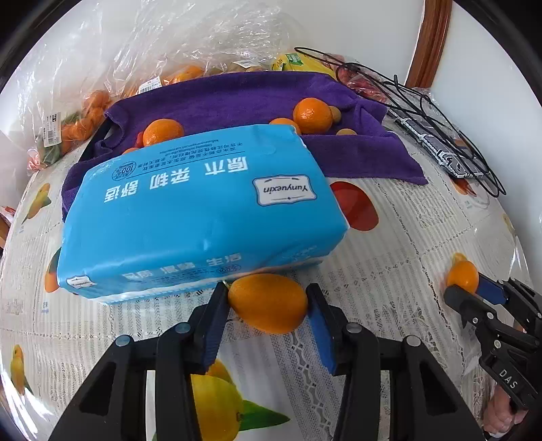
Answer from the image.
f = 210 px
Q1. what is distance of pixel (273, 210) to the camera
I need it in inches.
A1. The depth is 3.4 in.

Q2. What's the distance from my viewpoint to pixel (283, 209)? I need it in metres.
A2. Around 0.088 m.

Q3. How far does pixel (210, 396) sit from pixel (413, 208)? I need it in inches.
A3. I'd say 9.0 in.

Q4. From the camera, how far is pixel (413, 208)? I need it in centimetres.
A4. Depth: 17.0 cm.

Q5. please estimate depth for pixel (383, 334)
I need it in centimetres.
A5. Its depth is about 11.4 cm.

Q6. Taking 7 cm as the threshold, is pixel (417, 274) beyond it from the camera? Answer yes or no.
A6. Yes.

